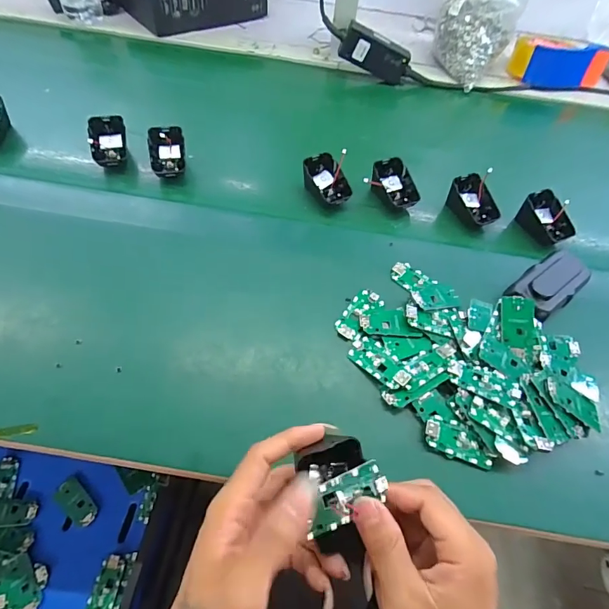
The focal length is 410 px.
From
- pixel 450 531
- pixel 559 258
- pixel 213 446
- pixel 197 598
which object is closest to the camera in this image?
pixel 197 598

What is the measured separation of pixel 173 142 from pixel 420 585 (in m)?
0.53

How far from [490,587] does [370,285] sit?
11.38 inches

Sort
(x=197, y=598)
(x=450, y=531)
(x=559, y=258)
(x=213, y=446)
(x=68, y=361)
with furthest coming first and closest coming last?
(x=559, y=258) → (x=68, y=361) → (x=213, y=446) → (x=450, y=531) → (x=197, y=598)

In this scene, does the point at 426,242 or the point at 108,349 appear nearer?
the point at 108,349

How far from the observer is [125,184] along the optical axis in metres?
0.54

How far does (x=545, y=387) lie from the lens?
0.38m

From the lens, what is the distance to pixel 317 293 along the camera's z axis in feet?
1.46

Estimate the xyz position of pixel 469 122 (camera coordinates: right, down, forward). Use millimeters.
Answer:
(324, -358, 796)

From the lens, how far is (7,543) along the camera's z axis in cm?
48.5

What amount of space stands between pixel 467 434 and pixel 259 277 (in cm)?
26.3

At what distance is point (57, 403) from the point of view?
358 mm

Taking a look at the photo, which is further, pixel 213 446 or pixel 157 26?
pixel 157 26

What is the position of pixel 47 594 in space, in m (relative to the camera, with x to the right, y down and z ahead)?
(-0.294, 0.331, 0.464)

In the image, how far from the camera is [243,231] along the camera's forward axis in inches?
19.22

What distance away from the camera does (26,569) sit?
0.47 m

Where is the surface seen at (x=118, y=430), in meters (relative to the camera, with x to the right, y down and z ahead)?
(-0.161, 0.109, 0.351)

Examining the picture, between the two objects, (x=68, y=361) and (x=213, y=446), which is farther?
(x=68, y=361)

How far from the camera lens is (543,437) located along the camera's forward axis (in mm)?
351

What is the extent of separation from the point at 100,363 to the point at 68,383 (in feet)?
0.10

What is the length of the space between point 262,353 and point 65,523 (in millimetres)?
352

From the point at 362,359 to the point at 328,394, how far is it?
5.0 cm

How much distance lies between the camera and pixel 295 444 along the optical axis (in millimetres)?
254
